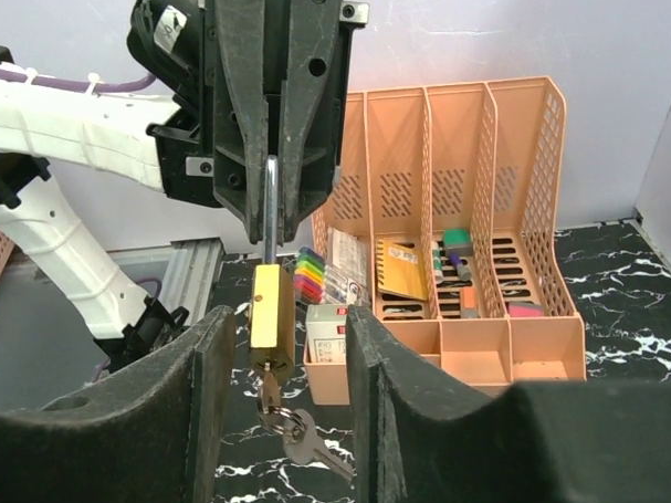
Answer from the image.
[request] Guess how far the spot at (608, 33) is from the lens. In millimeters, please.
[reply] 669 millimeters from the camera.
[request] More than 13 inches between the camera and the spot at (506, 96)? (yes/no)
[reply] yes
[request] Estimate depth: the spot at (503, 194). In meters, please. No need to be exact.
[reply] Roughly 0.77 meters.
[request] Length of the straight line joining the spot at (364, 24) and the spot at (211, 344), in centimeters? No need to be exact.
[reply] About 18 centimeters.
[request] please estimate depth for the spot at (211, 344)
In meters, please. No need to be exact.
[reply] Maybe 0.11 meters.
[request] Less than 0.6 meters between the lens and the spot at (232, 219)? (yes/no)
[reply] no
